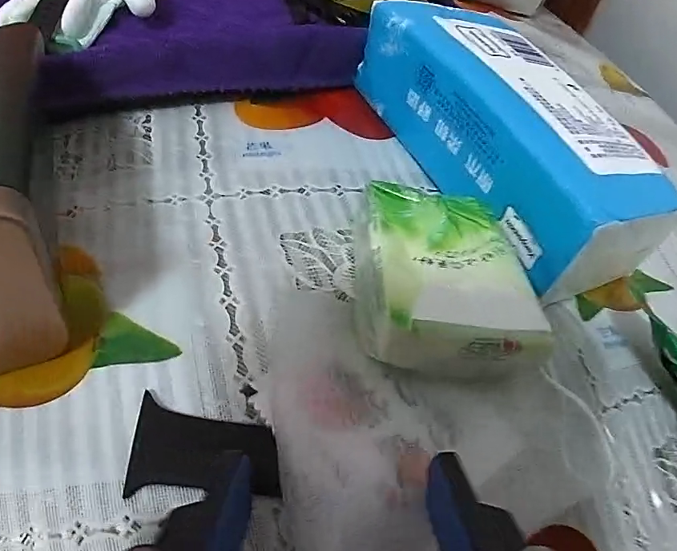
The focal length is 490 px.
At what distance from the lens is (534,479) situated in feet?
0.45

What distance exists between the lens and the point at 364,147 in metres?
0.23

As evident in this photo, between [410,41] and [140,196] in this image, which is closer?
[140,196]

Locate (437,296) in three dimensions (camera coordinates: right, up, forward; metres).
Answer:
(0.029, -0.006, 0.140)

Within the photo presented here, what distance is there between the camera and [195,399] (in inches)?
5.30

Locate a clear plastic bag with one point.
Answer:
(388, 448)

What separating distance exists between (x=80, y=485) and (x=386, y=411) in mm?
88

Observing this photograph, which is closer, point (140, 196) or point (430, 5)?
point (140, 196)

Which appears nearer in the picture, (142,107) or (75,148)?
(75,148)

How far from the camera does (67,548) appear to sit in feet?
0.32

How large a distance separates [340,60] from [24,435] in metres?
0.22

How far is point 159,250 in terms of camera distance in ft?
0.55

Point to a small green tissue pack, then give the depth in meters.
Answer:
(444,281), 0.145 meters

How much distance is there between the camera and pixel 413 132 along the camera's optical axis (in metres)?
0.22

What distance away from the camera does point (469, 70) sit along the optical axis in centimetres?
18.4

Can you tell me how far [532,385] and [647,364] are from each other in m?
0.07

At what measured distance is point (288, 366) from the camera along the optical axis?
14.2 cm

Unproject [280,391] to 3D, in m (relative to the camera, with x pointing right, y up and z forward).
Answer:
(-0.017, -0.033, 0.137)

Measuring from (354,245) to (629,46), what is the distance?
26.23 inches
